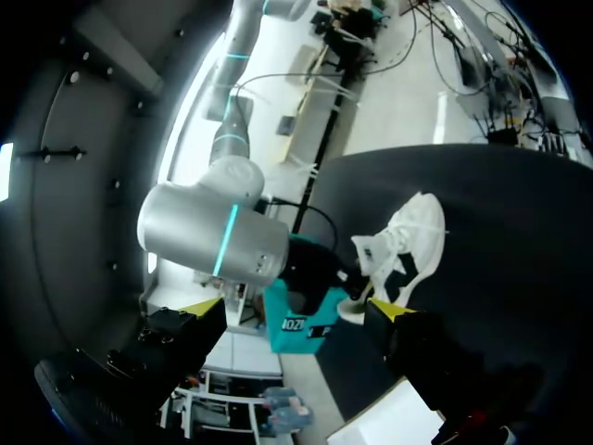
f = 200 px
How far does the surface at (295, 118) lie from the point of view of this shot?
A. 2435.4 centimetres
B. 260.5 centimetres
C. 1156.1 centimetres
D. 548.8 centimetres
B.
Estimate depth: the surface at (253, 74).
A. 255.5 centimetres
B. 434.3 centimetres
A.
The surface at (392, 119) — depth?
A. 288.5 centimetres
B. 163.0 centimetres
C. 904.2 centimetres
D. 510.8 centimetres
B.
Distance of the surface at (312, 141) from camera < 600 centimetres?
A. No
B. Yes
B.
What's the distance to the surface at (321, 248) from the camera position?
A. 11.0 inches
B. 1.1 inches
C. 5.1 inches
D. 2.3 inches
A.
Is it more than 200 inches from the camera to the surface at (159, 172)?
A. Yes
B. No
B.
